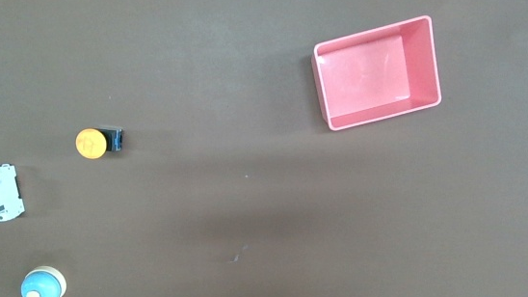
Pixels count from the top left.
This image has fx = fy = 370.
To fit around the yellow button seen at (x=90, y=139), the fingers should spread 3.9 cm.
The distance between the lens and the yellow button seen at (x=90, y=139) is 47.5 cm.
